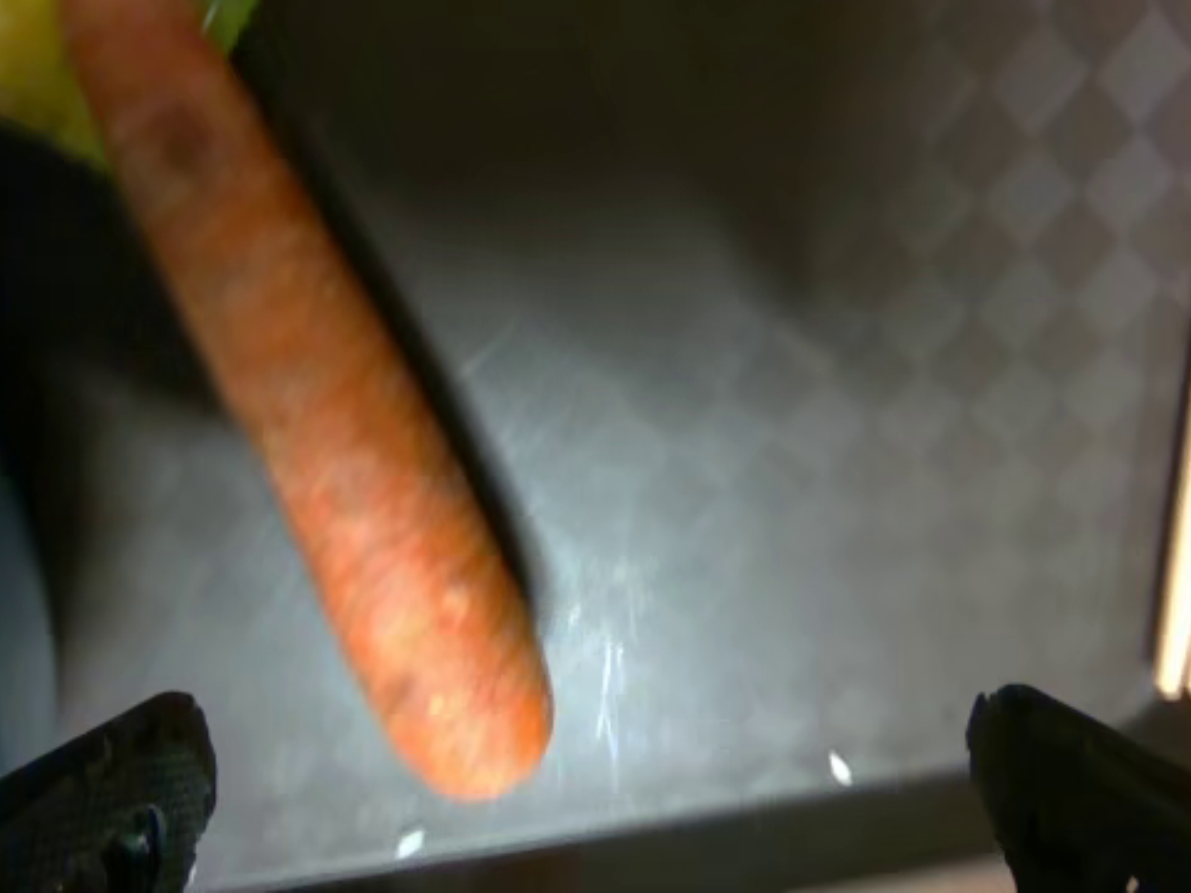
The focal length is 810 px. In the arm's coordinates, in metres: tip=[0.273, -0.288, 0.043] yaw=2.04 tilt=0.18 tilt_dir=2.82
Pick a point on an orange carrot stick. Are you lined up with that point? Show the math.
Orange carrot stick: pixel (428, 618)
Spot straight below the gripper: (544, 546)
Error right in the picture ≈ -0.019 m
Error up in the picture ≈ 0.003 m
Picture right, in the arm's axes = (cos(yaw), sin(yaw)) = (cos(2.04), sin(2.04)) = (-0.452, 0.892)
Picture up, in the arm's axes = (-sin(yaw), cos(yaw)) = (-0.892, -0.452)
Move = error right × picture right + error up × picture up = -0.019 × (-0.452, 0.892) + 0.003 × (-0.892, -0.452) = (0.006, -0.018) m
New position = tip + move = (0.273, -0.288) + (0.006, -0.018) = (0.279, -0.306) m
Length of the move = √(0.006² + (-0.018)²) = 0.019 m
Lined up (within 0.02 m)? 0.019 < 0.02, so yes
